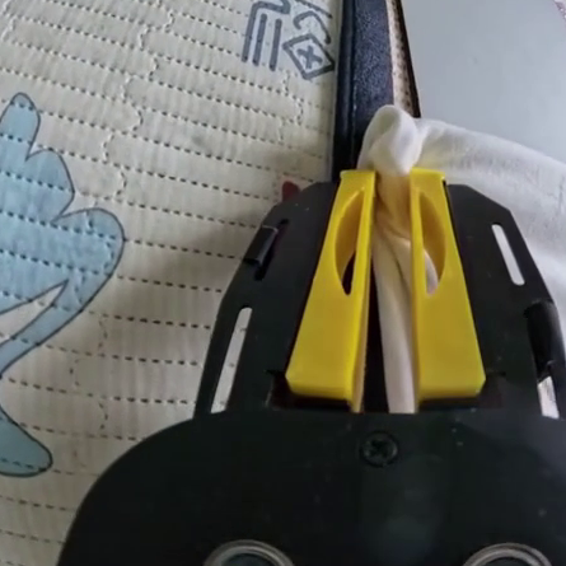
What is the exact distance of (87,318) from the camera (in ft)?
0.508

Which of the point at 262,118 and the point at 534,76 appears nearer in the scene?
the point at 262,118

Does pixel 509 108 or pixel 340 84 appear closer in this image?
pixel 340 84

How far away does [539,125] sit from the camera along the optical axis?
0.290 m

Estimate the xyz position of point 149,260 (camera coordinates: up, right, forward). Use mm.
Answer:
(8, -63, 169)

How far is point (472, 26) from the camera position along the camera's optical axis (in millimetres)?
283

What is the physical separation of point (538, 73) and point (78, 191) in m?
0.516

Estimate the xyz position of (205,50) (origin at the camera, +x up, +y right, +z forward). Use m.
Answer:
(0.133, -0.055, 0.186)

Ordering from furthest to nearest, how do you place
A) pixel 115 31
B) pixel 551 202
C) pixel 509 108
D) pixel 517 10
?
1. pixel 517 10
2. pixel 509 108
3. pixel 551 202
4. pixel 115 31

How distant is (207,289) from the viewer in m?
0.179

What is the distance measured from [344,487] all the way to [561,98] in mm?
537

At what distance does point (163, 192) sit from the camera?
6.89 inches

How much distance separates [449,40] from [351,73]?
0.146 metres

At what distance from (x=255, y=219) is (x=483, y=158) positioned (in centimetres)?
16.3

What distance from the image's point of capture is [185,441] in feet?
0.210

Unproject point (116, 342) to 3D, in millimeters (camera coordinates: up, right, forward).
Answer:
(-29, -74, 158)

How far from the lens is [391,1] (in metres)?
0.246

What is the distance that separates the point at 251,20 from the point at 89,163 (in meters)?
0.141

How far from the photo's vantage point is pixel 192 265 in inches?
6.94

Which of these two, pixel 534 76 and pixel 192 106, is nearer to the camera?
pixel 192 106

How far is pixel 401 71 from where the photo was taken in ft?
0.766

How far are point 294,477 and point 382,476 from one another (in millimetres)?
14

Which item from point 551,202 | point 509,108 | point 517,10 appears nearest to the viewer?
point 551,202
